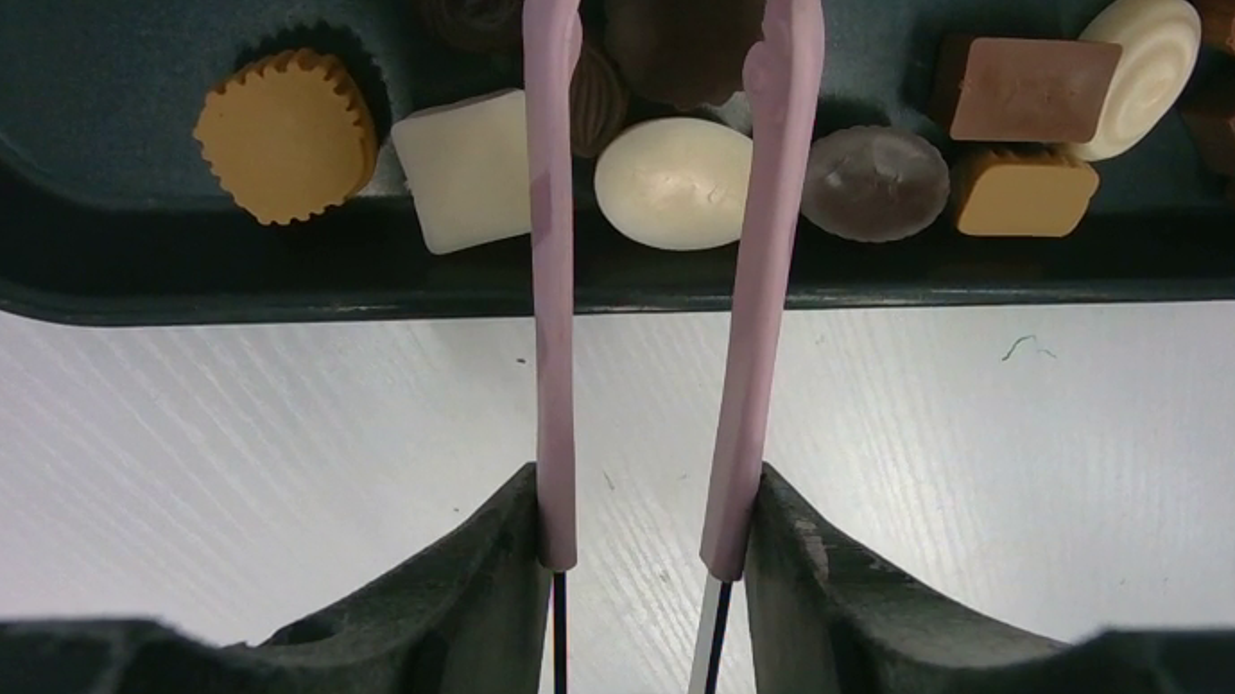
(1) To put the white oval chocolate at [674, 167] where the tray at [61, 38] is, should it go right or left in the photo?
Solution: left
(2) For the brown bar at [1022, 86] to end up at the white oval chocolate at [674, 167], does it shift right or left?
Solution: left
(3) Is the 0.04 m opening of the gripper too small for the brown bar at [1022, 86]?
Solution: nope
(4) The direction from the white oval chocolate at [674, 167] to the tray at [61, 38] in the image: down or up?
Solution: up
